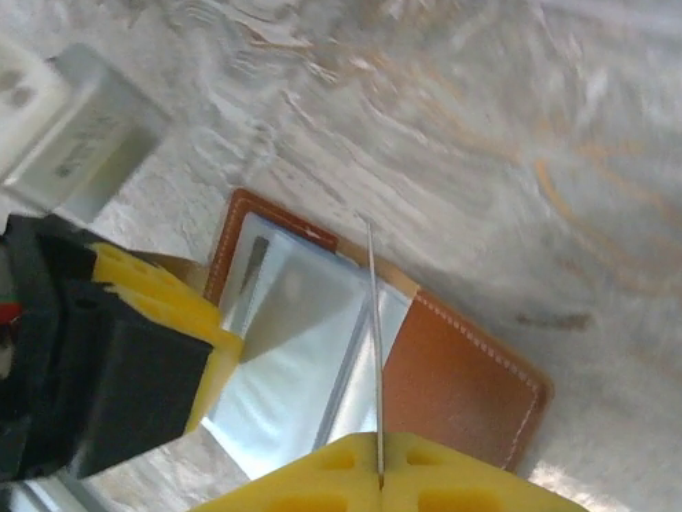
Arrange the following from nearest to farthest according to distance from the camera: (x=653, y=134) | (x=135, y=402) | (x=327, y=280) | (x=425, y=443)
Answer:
(x=425, y=443)
(x=653, y=134)
(x=135, y=402)
(x=327, y=280)

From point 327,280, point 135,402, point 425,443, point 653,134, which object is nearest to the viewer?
point 425,443

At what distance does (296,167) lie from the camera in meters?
0.220

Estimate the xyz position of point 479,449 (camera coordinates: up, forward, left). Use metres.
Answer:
(-0.063, 0.172, -0.045)

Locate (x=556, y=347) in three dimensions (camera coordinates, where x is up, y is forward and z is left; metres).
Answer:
(-0.029, 0.163, -0.067)

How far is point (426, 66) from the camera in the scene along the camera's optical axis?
0.606ft

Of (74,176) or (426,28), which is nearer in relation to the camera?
(74,176)

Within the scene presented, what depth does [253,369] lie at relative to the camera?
8.65 inches

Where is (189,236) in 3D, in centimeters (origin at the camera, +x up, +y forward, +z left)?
(1.0, 26.1, 7.2)

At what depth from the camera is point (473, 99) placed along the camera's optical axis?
0.176m

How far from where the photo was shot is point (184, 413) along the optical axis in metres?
0.190

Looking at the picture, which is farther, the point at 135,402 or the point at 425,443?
the point at 135,402

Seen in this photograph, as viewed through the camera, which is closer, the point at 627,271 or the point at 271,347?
the point at 627,271

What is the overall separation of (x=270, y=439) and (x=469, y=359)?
0.091 m

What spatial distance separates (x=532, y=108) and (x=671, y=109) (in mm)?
39

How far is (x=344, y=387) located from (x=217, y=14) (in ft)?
0.565

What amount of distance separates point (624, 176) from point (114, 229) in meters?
0.249

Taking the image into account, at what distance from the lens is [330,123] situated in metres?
0.210

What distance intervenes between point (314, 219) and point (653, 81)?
0.415 ft

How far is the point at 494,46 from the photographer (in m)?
0.171

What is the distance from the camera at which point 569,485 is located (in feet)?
0.533

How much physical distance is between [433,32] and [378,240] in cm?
7.5

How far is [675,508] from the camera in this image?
0.477ft
